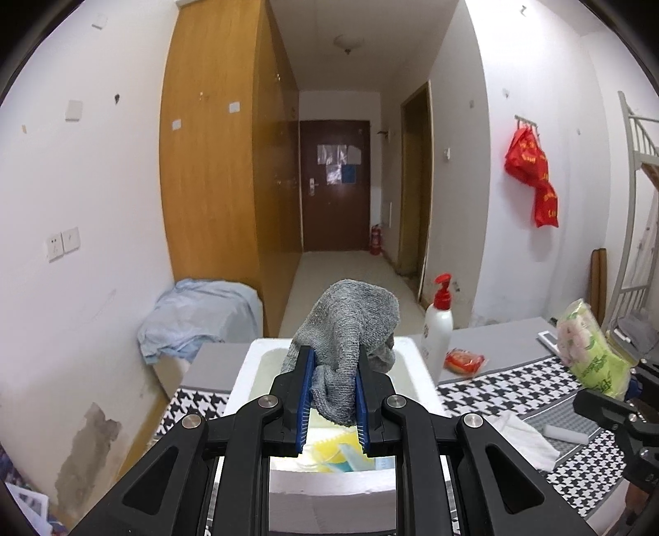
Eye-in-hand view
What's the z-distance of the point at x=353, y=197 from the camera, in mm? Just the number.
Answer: 3610
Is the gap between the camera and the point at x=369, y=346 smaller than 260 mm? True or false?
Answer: true
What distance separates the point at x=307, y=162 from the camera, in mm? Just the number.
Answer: 3382
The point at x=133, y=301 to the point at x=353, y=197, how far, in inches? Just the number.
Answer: 128.5
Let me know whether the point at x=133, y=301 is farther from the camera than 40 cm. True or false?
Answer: true
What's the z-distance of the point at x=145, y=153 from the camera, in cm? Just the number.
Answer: 93.5
